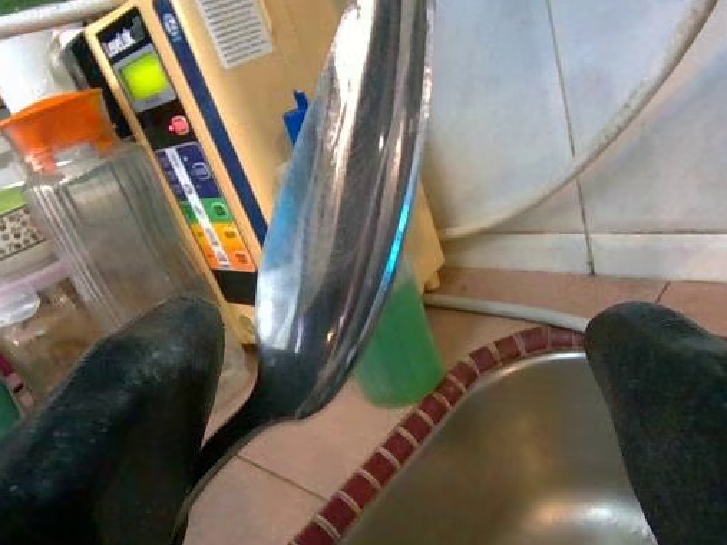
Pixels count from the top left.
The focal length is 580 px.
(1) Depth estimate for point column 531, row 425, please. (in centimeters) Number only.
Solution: 40.4
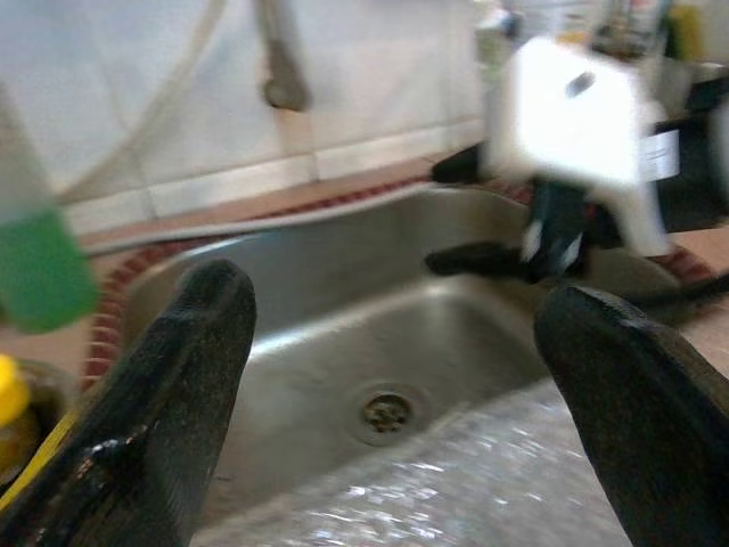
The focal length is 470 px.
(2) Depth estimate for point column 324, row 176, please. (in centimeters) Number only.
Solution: 56.5
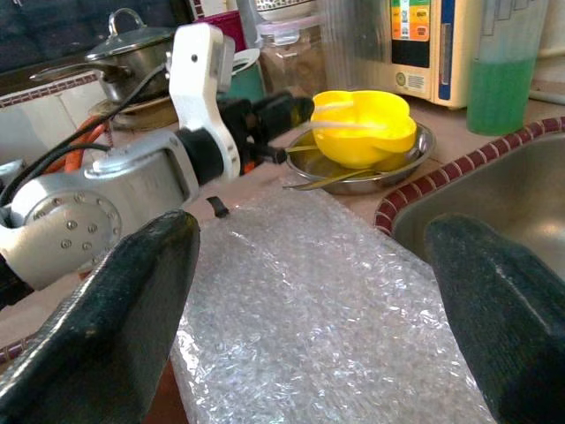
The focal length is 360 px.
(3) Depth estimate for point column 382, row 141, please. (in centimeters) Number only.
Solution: 34.0
